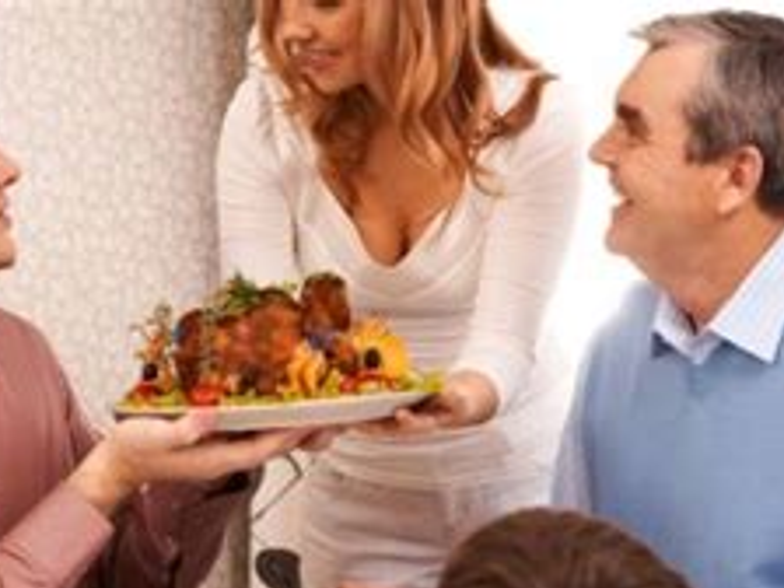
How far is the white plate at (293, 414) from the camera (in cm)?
223.8
